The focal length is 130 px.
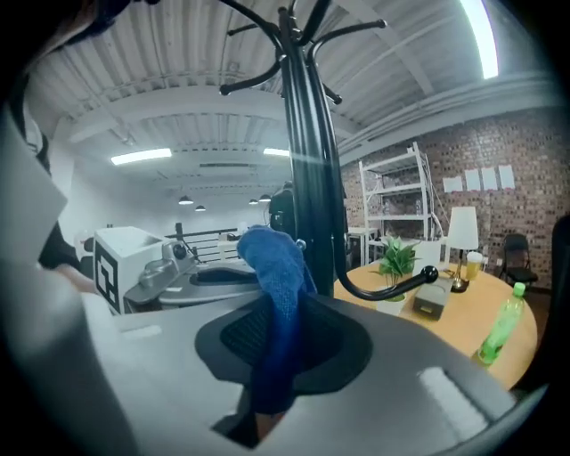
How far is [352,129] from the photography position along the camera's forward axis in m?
2.126

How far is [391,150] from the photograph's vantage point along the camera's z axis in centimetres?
199.5

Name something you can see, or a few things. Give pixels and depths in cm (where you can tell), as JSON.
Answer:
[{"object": "lamp", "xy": [461, 234]}, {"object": "cloth", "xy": [277, 266]}, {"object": "plant", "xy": [395, 259], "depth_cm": 33.6}, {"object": "pole", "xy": [311, 178]}]

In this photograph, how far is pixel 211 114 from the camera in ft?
5.551

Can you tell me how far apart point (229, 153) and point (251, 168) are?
0.809 meters

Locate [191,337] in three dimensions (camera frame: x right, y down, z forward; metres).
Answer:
(-0.044, 0.051, 0.043)

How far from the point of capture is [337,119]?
1964mm

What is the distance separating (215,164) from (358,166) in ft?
11.788

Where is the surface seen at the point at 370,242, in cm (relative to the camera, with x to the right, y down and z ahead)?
(136.2, 28.0, 203.9)

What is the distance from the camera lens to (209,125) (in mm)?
1947

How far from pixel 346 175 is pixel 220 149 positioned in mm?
3177

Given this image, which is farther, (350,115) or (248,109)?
(350,115)

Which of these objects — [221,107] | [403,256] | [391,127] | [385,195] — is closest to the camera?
[403,256]

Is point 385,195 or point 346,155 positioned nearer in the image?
point 385,195

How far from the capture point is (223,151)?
9.680 ft

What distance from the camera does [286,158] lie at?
11.714ft

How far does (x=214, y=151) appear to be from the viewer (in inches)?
112.84

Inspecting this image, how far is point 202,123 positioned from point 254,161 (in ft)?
5.207
